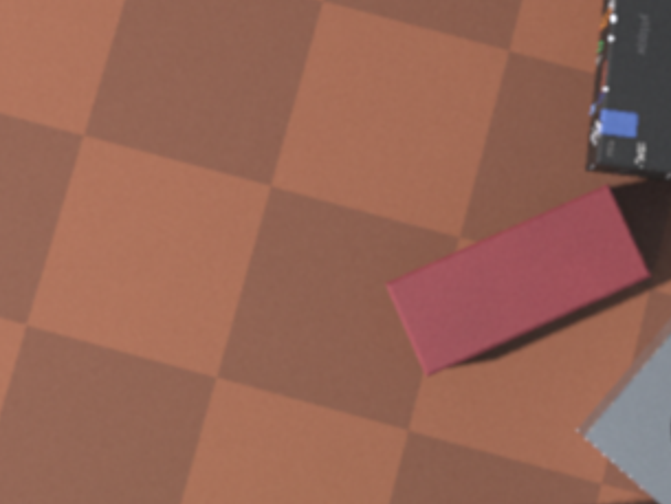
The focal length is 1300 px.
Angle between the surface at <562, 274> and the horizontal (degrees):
0°
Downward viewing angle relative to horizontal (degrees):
87°
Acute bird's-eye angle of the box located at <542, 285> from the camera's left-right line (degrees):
24°
